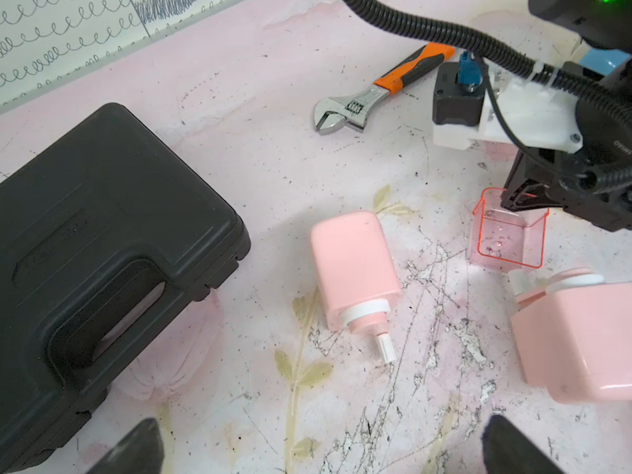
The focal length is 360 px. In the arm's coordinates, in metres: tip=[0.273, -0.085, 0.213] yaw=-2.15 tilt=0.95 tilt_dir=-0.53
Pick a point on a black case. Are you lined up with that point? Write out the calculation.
Black case: at (56, 284)
Going straight down, the gripper lands at: (344, 434)
Gap right in the picture: about -0.208 m
Gap up in the picture: about 0.093 m
Picture right, in the arm's axes = (cos(yaw), sin(yaw)) = (cos(-2.15), sin(-2.15)) = (-0.547, -0.837)
Picture up, in the arm's axes = (-sin(yaw), cos(yaw)) = (0.837, -0.547)
Move = gap right * picture right + gap up * picture up = -0.208 * (-0.547, -0.837) + 0.093 * (0.837, -0.547) = (0.192, 0.123) m
New position = tip + move = (0.273, -0.085) + (0.192, 0.123) = (0.465, 0.038) m
Length of the move = sqrt(0.192^2 + 0.123^2) = 0.228 m
Lined up (within 0.02 m)? 0.228 >= 0.02, so no
